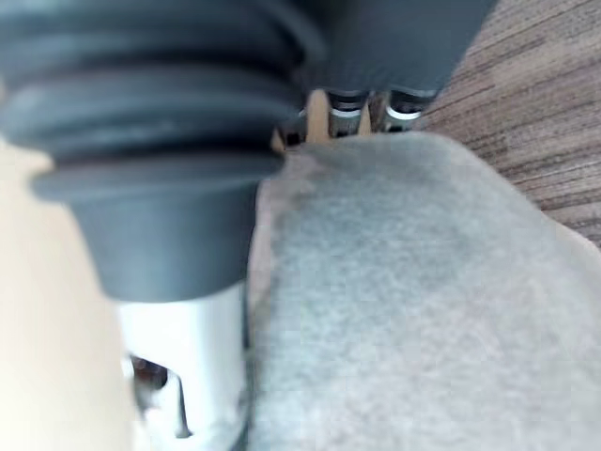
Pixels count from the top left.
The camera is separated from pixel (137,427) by 6.3 cm.
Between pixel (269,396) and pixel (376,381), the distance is 3.6 cm.
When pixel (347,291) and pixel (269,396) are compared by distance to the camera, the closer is pixel (269,396).
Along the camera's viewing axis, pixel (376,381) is 9.1 cm out.
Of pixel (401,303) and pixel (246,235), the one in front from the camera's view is pixel (246,235).
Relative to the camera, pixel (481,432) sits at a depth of 8.5 cm.
